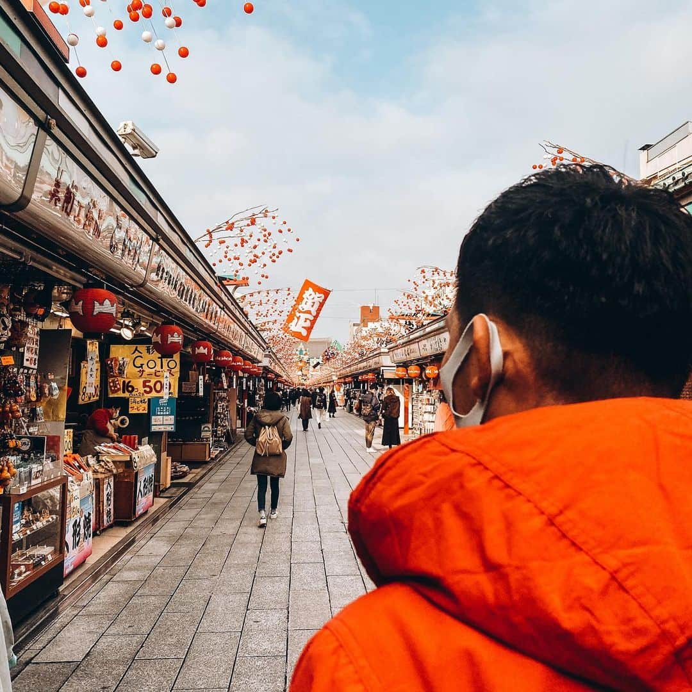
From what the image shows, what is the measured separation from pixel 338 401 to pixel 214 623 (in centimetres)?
6069

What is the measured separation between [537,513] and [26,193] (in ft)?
10.8

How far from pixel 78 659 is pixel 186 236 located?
541 centimetres

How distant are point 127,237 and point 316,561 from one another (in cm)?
472

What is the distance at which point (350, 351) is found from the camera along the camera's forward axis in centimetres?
5256

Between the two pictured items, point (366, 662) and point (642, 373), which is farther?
point (642, 373)

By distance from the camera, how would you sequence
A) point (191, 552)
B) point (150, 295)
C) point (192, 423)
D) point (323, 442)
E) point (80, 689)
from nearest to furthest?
1. point (80, 689)
2. point (150, 295)
3. point (191, 552)
4. point (192, 423)
5. point (323, 442)

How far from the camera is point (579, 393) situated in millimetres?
984

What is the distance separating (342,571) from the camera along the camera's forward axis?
657 cm

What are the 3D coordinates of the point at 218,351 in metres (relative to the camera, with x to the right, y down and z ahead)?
(-3.51, 0.15, 14.15)

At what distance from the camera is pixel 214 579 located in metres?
6.20

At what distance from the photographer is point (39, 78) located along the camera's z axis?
3029 millimetres

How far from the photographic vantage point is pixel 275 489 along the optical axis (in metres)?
8.71

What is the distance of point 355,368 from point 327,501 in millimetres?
24927

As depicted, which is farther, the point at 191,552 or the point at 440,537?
the point at 191,552

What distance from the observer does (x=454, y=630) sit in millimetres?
784

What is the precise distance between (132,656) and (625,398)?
496 cm

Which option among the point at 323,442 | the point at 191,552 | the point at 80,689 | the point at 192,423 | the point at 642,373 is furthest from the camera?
the point at 323,442

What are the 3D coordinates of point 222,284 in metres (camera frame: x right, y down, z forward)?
(-2.79, -1.38, 11.61)

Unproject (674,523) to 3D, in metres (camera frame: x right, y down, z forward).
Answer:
(0.47, 0.25, 0.74)

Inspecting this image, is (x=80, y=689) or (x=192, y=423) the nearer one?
(x=80, y=689)

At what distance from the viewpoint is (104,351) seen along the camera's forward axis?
976 cm

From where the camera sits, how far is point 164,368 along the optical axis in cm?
948
